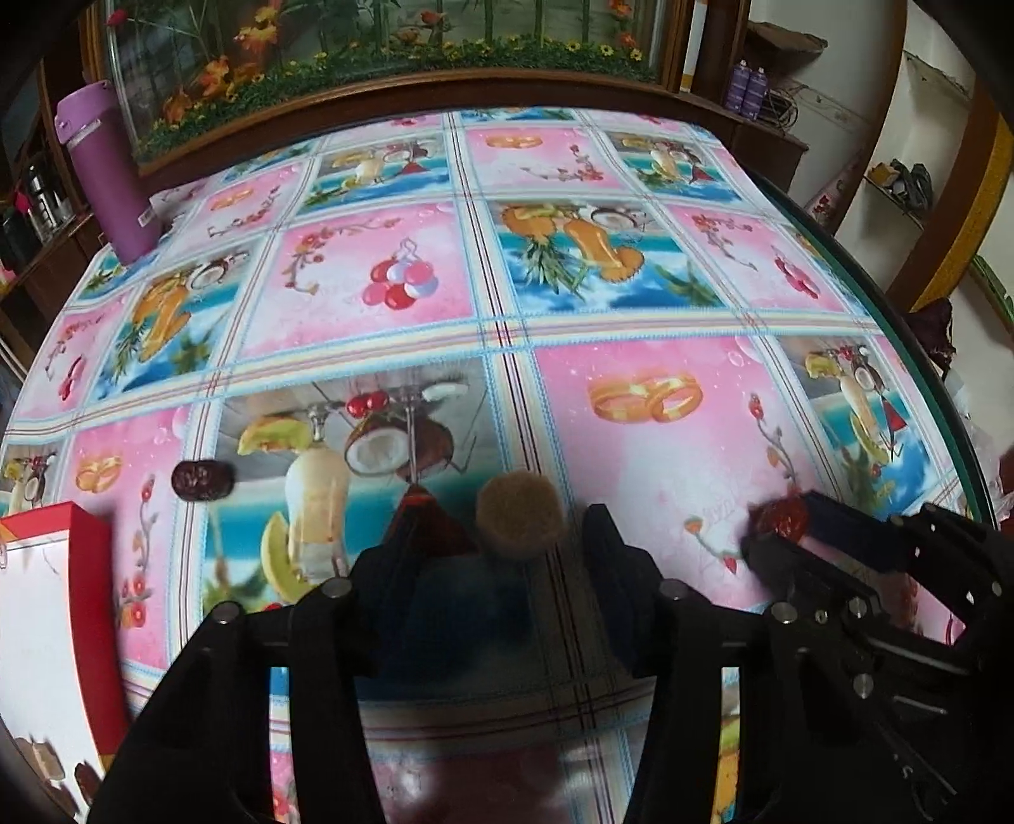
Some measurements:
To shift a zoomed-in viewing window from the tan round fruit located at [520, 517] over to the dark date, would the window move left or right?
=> left
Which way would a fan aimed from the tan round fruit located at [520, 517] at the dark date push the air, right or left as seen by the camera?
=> left
